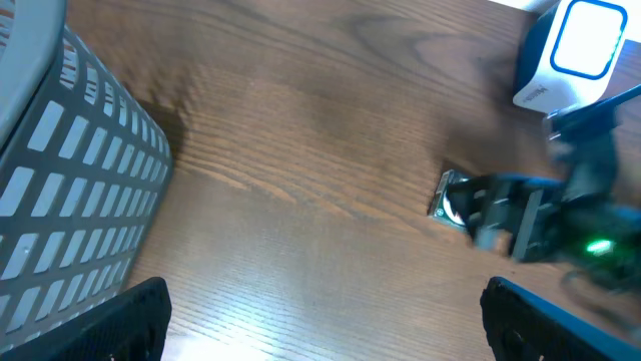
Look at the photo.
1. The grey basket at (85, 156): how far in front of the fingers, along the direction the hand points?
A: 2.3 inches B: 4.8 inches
B
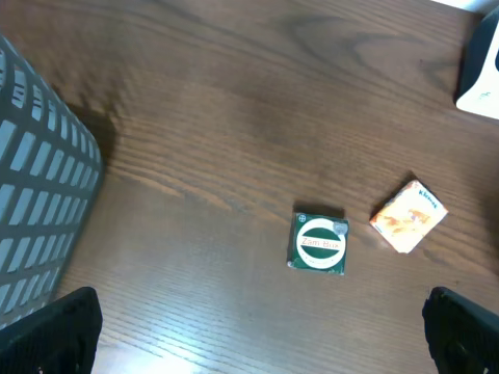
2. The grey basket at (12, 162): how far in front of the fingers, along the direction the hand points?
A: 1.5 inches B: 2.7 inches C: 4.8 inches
C
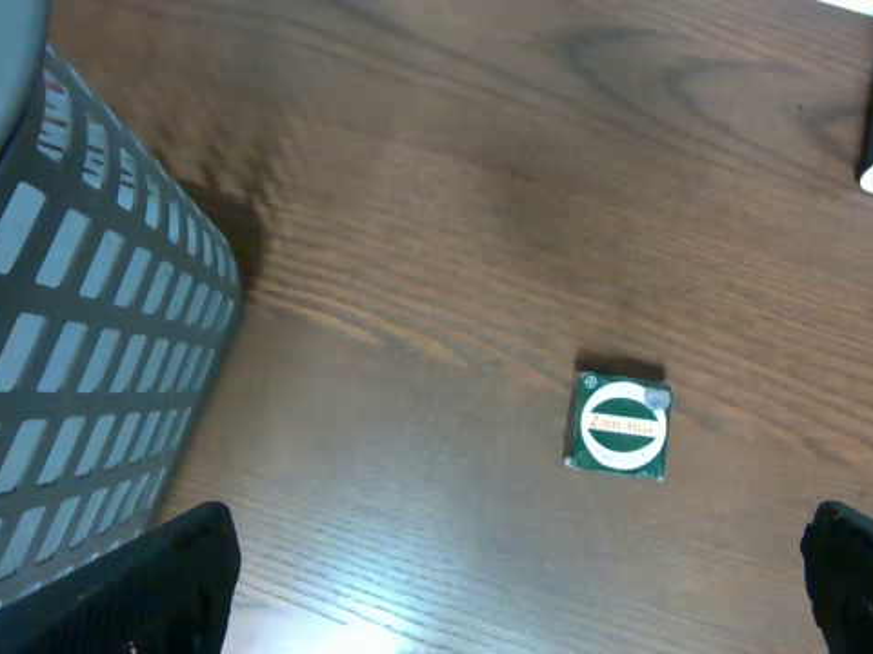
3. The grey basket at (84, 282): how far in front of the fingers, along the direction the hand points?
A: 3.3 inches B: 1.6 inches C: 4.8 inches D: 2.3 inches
C
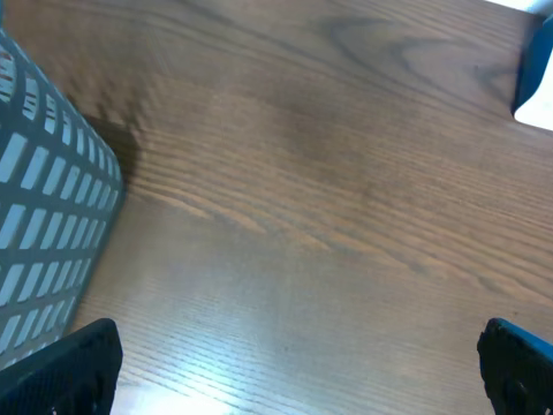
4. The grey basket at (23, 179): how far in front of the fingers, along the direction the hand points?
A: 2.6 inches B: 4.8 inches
B
